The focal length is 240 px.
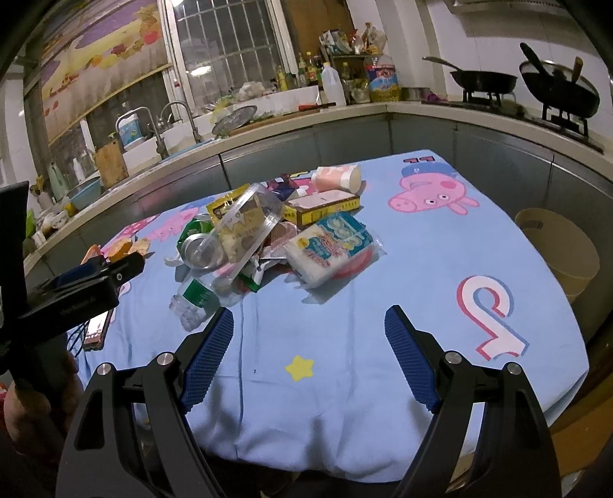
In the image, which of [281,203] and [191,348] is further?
[281,203]

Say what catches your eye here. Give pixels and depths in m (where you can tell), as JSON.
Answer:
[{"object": "box", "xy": [322, 205], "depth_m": 0.342}, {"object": "pink cup", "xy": [337, 178], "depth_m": 0.413}, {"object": "tan bin", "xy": [559, 253]}, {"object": "tissue pack", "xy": [330, 245], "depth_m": 0.273}]

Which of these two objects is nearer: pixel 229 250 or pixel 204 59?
pixel 229 250

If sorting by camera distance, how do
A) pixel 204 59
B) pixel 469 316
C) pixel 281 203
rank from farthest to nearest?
pixel 204 59, pixel 281 203, pixel 469 316

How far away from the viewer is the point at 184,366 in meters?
0.068

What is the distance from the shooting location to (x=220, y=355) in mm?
94

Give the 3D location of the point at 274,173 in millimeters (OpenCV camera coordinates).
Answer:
(-136, -307, 909)

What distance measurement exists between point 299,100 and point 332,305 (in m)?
1.313

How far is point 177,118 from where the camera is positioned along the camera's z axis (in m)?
1.123

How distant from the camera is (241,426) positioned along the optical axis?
16.5cm

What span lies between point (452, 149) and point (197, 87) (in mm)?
1472

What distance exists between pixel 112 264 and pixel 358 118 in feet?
3.361

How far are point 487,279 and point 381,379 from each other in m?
0.173

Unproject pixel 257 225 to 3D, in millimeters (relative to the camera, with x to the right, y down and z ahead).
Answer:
(-70, -34, 317)

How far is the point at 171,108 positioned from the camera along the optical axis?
1.073 m

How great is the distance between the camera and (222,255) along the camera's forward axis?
0.293m

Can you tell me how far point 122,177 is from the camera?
3.467ft

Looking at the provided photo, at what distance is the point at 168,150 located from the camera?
1.104 meters
